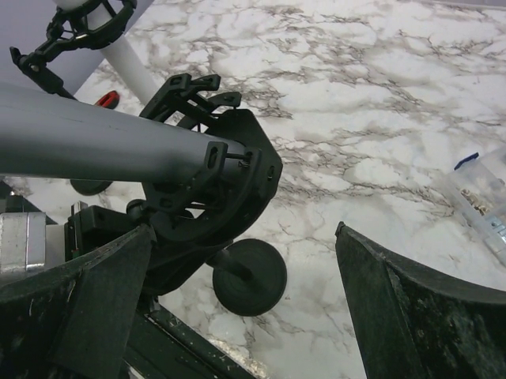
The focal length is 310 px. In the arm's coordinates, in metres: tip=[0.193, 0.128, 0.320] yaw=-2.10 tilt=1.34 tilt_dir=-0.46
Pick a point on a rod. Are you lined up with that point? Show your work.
Rod: at (53, 136)
Spot straight below the gripper: (311, 303)
Gap right in the image ≈ -0.060 m
Gap up in the image ≈ 0.025 m
Image right, in the arm's axes = (cos(yaw), sin(yaw)) = (cos(-2.10), sin(-2.10)) = (-0.505, -0.863)
Image up, in the arm's axes = (-sin(yaw), cos(yaw)) = (0.863, -0.505)
Move = gap right × image right + gap up × image up = -0.060 × (-0.505, -0.863) + 0.025 × (0.863, -0.505) = (0.052, 0.039) m
New position = tip + move = (0.193, 0.128) + (0.052, 0.039) = (0.245, 0.167) m
Distance to move = √(0.052² + 0.039²) = 0.065 m
Lined up (within 0.02 m)? 0.065 ≥ 0.02, so no
